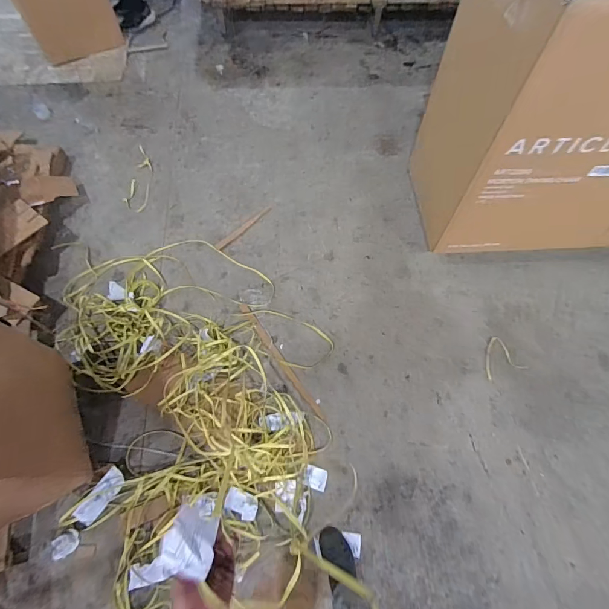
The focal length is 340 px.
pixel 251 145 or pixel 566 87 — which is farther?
pixel 251 145

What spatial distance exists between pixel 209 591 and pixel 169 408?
3.366ft

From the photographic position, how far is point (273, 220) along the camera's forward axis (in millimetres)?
1921

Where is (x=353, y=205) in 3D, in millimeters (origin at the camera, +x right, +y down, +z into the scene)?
(281, -574, 1985)

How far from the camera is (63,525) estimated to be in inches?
50.58

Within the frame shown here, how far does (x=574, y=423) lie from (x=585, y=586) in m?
0.58

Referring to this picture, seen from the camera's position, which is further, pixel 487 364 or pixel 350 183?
pixel 350 183

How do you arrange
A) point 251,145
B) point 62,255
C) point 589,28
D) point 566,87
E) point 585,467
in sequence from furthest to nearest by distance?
point 251,145
point 62,255
point 585,467
point 566,87
point 589,28

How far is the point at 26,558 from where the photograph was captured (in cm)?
129.8

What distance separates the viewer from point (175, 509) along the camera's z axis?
1.30 meters

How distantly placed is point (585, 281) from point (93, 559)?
2.51 metres

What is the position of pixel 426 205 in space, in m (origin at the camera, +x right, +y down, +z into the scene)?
(0.622, -0.505, 1.759)

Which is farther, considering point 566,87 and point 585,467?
point 585,467

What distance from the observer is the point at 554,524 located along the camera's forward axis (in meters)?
1.30

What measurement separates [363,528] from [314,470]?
267mm

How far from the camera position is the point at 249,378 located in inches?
59.97

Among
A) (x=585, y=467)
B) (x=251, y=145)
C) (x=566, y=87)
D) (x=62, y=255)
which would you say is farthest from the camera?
(x=251, y=145)

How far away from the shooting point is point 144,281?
174.7cm

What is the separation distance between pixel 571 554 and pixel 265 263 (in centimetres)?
172.6

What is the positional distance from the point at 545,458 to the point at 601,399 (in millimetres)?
421

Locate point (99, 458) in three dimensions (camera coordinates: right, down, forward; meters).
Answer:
(-0.812, 0.611, 1.363)

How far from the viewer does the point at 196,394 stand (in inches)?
56.83

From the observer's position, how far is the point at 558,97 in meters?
1.29
